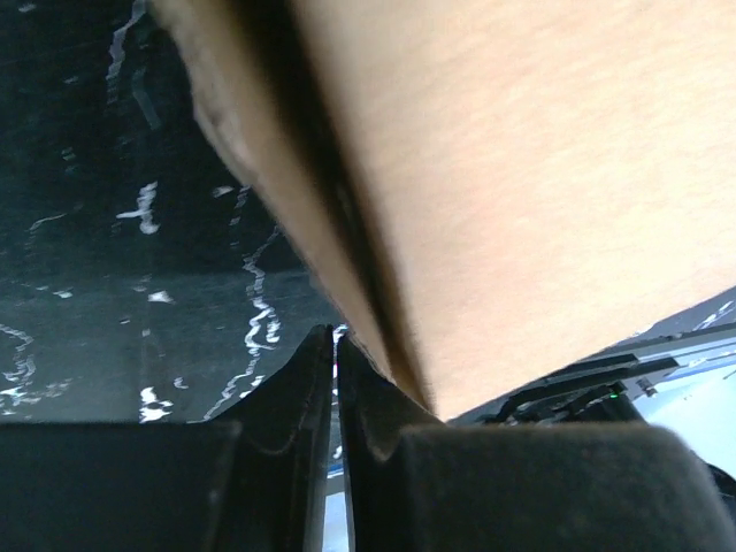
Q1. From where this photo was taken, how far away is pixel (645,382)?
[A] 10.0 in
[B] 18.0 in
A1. [B]

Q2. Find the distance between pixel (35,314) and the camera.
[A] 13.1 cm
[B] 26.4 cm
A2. [A]

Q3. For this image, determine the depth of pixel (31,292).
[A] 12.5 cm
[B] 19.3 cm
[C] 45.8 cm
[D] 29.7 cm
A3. [A]

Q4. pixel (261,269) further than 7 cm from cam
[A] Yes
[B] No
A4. [A]

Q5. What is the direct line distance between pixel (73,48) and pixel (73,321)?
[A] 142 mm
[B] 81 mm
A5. [B]

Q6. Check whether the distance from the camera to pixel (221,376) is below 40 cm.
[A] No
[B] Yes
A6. [B]

